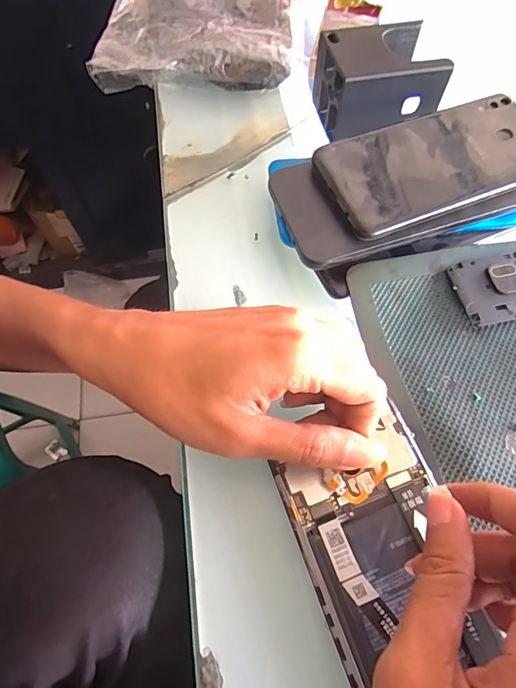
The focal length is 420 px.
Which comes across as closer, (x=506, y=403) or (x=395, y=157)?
(x=506, y=403)

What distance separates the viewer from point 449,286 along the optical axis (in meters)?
0.259

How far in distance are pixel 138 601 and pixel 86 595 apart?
23 millimetres

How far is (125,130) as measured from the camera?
3.477ft

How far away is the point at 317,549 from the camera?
196 mm

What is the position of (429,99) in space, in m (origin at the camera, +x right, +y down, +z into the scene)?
(0.125, -0.177, 0.297)

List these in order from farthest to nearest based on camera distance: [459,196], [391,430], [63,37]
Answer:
[63,37], [459,196], [391,430]

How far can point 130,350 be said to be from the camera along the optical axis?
7.21 inches

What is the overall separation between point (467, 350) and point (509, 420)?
0.045 m

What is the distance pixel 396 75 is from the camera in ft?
0.912

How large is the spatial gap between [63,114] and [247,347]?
104.0 cm

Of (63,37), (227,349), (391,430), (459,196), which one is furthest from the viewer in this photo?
(63,37)

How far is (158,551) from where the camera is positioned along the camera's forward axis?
0.666 ft

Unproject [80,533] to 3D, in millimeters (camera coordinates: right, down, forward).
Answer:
(-80, 86, 194)

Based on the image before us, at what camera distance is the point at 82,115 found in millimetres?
975

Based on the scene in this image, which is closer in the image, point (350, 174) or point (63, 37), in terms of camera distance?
point (350, 174)

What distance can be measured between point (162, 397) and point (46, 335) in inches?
2.78

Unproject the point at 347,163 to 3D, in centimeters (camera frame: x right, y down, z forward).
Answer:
(5.5, -11.2, 25.5)

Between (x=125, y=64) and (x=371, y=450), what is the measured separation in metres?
0.341

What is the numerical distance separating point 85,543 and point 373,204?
0.762 ft

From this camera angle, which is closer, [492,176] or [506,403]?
[506,403]

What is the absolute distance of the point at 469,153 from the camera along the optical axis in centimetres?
26.1

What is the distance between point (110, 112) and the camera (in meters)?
0.985
